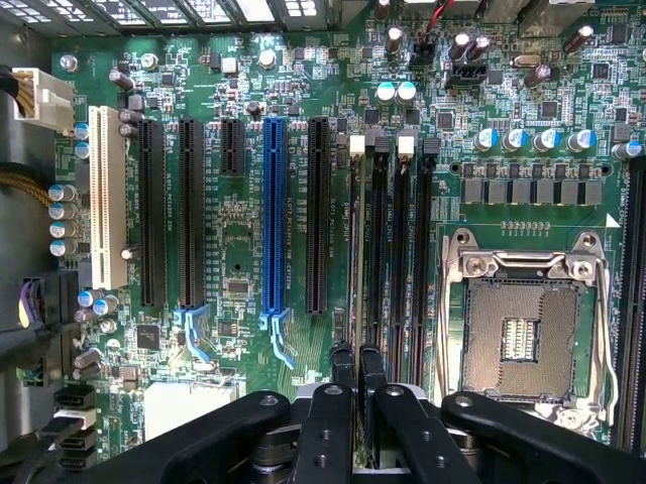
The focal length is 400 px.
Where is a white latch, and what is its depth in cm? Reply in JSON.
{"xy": [355, 146], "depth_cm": 16.8}
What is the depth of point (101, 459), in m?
0.211
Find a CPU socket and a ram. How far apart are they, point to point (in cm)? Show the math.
CPU socket: pixel (521, 327), depth ~ 18.3 cm
Ram: pixel (355, 262), depth ~ 18.6 cm
Difference across the image ~ 8.2 cm
Depth difference = 18.6 - 18.3 = 0.3 cm
Straight-line distance = sqrt(difference across the image**2 + depth difference**2) = sqrt(8.2**2 + 0.3**2) = 8.2 cm
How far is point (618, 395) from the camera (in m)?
0.181
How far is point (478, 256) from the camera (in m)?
0.180
